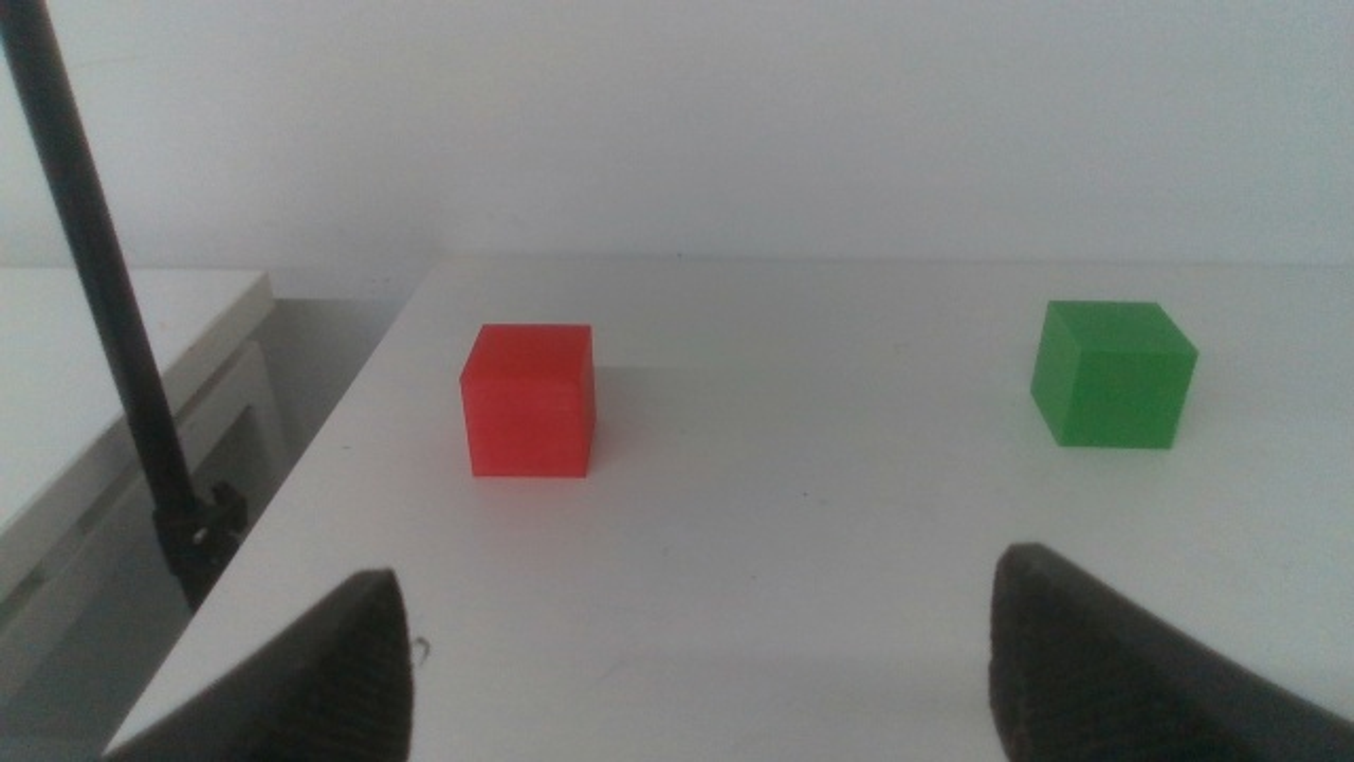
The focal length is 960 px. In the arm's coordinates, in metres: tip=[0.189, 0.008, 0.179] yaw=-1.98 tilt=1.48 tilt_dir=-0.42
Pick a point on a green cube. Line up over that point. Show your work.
Green cube: pixel (1113, 371)
Spot straight below the gripper: below the image
Offset right in the image ≈ 0.189 m
Offset up in the image ≈ 0.279 m
Image right, in the arm's axes = (cos(yaw), sin(yaw)) = (cos(-1.98), sin(-1.98)) = (-0.398, -0.917)
Image up, in the arm's axes = (-sin(yaw), cos(yaw)) = (0.917, -0.398)
Move = offset right × image right + offset up × image up = 0.189 × (-0.398, -0.917) + 0.279 × (0.917, -0.398) = (0.181, -0.284) m
Target = tip + move = (0.189, 0.008) + (0.181, -0.284) = (0.370, -0.276) m
Length of the move = √(0.181² + (-0.284)²) = 0.337 m
Lined up before moving (within 0.02 m)? 0.337 ≥ 0.02, so no
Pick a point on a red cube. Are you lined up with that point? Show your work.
Red cube: pixel (529, 398)
Spot straight below the gripper: below the image
Offset right in the image ≈ -0.064 m
Offset up in the image ≈ 0.263 m
Image right, in the arm's axes = (cos(yaw), sin(yaw)) = (cos(-1.98), sin(-1.98)) = (-0.398, -0.917)
Image up, in the arm's axes = (-sin(yaw), cos(yaw)) = (0.917, -0.398)
Move = offset right × image right + offset up × image up = -0.064 × (-0.398, -0.917) + 0.263 × (0.917, -0.398) = (0.267, -0.046) m
Target = tip + move = (0.189, 0.008) + (0.267, -0.046) = (0.456, -0.038) m
Length of the move = √(0.267² + (-0.046)²) = 0.271 m
Lined up (within 0.02 m)? 0.271 ≥ 0.02, so no
